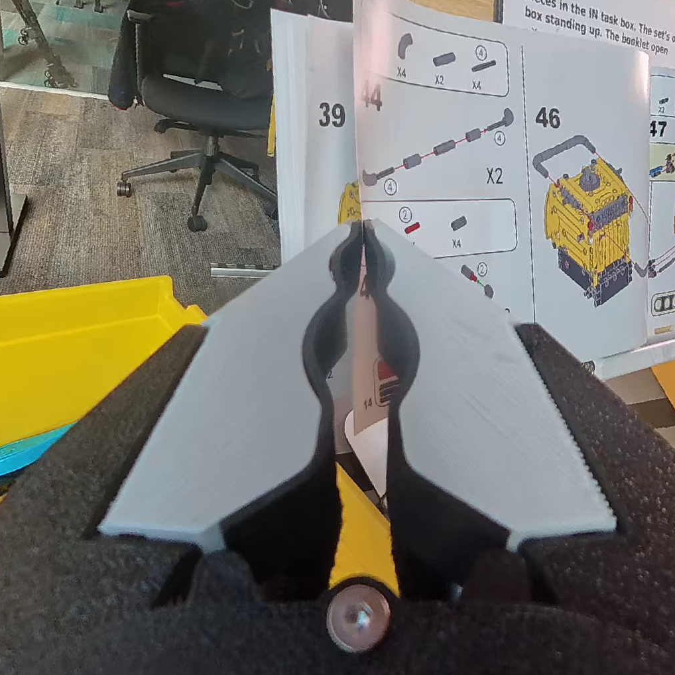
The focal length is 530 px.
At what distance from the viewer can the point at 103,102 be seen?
127.34 inches

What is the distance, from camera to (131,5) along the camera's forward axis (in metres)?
2.003

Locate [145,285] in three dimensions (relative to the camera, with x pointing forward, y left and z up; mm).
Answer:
(333, 115, 34)

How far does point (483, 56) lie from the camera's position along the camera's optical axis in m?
0.168

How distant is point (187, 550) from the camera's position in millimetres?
67

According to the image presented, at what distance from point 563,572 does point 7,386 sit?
1.063ft

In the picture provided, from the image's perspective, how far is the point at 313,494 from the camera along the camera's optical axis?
2.87 inches

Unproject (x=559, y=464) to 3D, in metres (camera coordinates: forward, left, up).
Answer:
(0.072, -0.030, -0.017)

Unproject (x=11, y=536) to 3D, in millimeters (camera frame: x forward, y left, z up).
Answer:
(69, 38, -23)

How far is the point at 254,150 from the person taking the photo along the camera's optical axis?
2987 millimetres

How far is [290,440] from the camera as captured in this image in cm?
7.8

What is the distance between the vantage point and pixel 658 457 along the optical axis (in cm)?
7.2

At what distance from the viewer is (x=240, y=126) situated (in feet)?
6.481

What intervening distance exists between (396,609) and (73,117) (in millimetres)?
3413

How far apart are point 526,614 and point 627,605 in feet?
0.043
